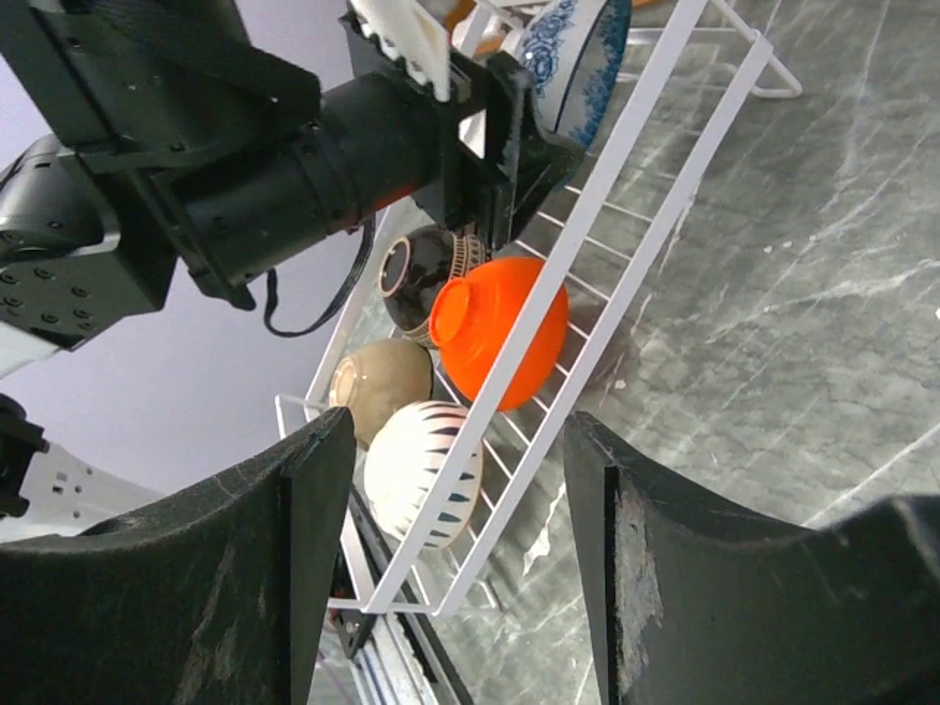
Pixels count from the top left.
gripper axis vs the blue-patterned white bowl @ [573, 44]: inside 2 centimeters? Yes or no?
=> no
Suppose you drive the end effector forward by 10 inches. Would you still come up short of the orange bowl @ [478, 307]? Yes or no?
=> no
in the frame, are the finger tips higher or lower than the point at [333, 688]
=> higher
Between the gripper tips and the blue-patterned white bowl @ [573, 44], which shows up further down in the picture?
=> the gripper tips
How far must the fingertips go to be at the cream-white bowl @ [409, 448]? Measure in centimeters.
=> about 26.0 centimeters
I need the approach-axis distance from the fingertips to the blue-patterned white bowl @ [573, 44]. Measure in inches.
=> about 8.9 inches
